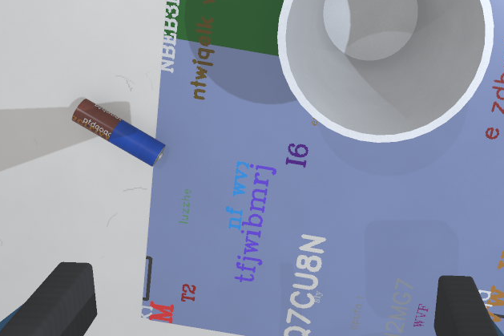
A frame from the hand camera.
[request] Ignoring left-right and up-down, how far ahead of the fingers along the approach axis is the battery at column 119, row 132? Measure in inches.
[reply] about 8.0 inches
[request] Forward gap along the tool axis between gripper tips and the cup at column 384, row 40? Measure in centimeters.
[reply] about 21.0 centimeters
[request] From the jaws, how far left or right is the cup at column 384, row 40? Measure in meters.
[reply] right: 0.041 meters
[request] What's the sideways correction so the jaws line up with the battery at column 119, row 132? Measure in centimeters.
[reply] left: 10.1 centimeters
